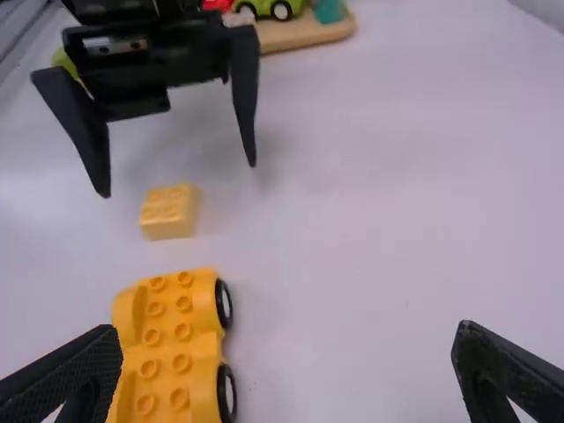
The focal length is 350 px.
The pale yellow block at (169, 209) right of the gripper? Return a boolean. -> False
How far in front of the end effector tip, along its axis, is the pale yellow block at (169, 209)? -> About 5.9 inches.
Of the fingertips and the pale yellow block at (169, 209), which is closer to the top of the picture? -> The pale yellow block at (169, 209).
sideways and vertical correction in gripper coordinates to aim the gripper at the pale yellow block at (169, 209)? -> 3.2 inches left, 1.1 inches down.
